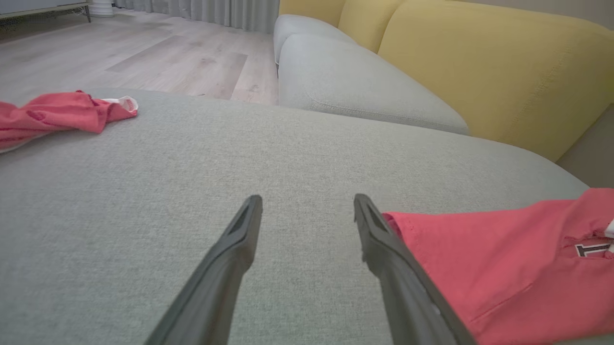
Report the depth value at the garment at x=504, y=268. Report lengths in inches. 7.9
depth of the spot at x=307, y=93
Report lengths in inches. 25.3
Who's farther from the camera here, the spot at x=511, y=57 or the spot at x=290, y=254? spot at x=511, y=57
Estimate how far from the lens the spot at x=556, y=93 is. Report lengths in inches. 22.8
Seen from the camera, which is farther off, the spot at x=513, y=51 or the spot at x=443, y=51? spot at x=443, y=51
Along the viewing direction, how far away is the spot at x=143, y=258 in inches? 6.5
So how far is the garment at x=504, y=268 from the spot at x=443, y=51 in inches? 39.8
